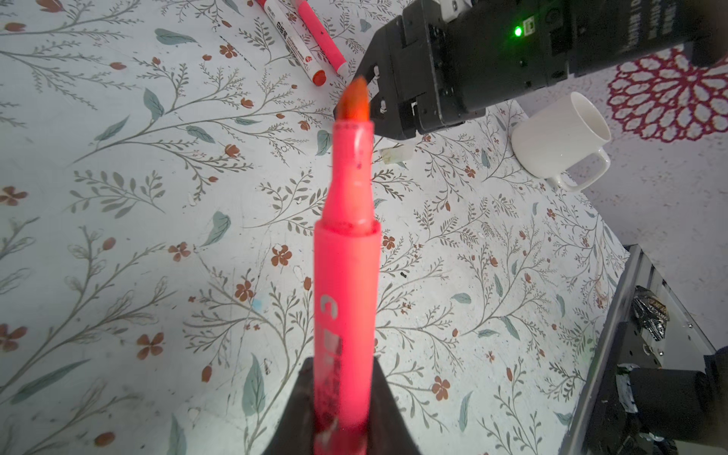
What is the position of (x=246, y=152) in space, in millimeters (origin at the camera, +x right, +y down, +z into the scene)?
(-83, -58, 221)

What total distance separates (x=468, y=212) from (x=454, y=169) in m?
0.06

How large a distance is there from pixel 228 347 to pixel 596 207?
0.67 meters

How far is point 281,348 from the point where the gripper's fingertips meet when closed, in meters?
0.10

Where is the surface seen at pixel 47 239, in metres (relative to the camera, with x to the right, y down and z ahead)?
(-0.173, 0.008, 0.149)

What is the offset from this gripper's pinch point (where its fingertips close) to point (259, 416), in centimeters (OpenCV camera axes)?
(-5.1, 6.1, 6.6)

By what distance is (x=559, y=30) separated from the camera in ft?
0.41

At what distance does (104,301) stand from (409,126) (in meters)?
0.22

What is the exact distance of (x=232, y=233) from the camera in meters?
0.19

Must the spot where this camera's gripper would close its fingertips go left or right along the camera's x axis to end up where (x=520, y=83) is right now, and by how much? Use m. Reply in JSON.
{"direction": "right", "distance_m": 0.102}

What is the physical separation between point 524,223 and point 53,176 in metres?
0.48

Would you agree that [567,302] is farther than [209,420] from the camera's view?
Yes

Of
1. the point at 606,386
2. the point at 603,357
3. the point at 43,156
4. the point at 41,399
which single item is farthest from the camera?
the point at 603,357

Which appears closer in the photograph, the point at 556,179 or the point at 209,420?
the point at 209,420

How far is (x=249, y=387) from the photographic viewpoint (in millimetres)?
163

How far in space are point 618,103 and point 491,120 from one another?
0.744 ft

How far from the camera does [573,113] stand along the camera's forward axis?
1.113ft

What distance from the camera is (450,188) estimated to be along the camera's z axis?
31.5 cm

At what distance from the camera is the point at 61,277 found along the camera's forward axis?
5.73 inches

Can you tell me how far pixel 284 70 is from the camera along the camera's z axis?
27.5 centimetres

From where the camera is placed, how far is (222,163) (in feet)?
0.69

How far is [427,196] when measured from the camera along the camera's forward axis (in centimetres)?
29.4

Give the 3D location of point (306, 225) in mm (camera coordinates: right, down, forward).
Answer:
(-32, 1, 219)

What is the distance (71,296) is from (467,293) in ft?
1.02

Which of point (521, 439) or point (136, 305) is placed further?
point (521, 439)

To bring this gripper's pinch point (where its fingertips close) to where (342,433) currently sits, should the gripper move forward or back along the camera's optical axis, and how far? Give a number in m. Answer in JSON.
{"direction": "back", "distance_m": 0.030}

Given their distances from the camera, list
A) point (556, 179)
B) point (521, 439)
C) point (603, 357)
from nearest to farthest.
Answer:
point (521, 439), point (603, 357), point (556, 179)
